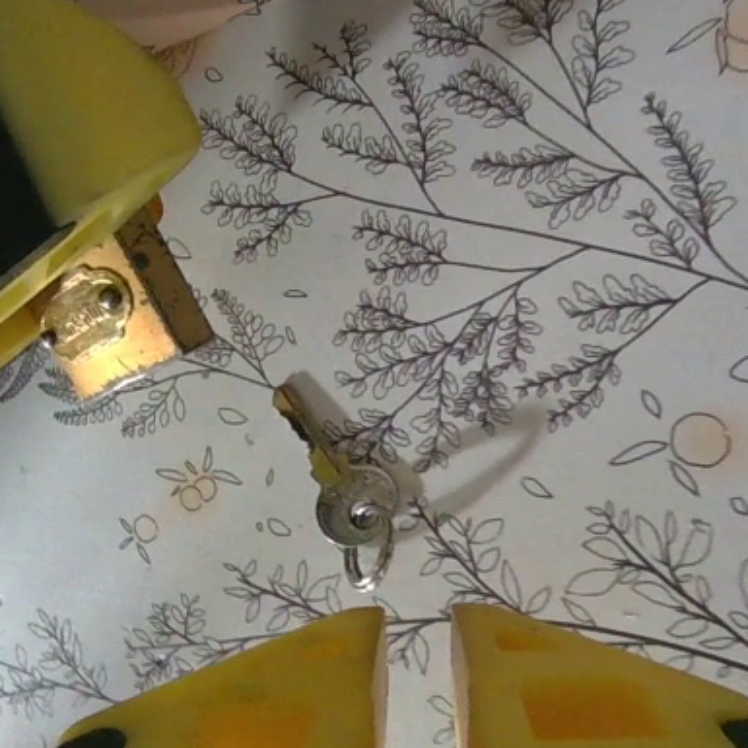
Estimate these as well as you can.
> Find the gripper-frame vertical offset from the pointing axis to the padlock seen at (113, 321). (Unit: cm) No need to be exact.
3 up
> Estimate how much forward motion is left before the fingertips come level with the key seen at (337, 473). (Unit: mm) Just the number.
50
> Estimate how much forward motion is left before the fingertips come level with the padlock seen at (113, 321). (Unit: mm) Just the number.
31
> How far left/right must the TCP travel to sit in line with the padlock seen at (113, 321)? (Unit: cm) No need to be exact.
4 left
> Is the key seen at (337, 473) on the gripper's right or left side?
left
